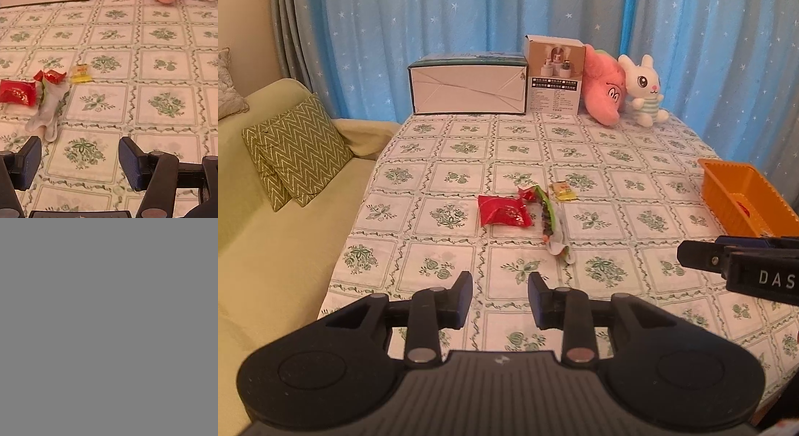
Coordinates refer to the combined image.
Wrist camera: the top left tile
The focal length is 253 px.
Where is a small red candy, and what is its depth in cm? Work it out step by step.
Pixel: (54, 76)
Edges: (36, 74), (63, 78)
Size in pixels = √((63 − 36)² + (78 − 74)²) = 27 px
Actual size ≈ 4.7 cm
Depth = focal length × actual size ÷ size in pixels = 253 × 4.7 ÷ 27 = 44.0 cm
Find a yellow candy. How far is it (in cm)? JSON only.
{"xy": [81, 74], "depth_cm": 40.7}
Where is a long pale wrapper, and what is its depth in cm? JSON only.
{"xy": [49, 112], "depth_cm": 34.7}
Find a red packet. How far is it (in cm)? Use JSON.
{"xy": [16, 92], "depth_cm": 37.6}
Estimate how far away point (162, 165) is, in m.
0.08
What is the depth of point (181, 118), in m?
0.32
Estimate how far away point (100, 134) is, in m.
0.33
